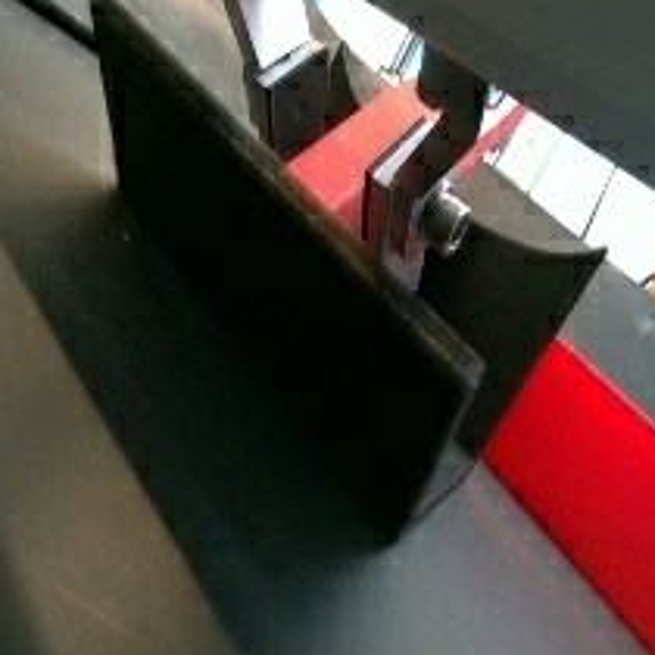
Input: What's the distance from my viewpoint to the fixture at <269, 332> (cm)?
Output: roughly 11.2 cm
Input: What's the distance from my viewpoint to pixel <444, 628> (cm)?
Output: roughly 9.8 cm
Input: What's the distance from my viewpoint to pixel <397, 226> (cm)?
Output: roughly 11.7 cm
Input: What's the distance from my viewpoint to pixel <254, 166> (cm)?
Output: roughly 9.7 cm
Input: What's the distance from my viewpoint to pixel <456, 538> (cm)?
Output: roughly 13.4 cm
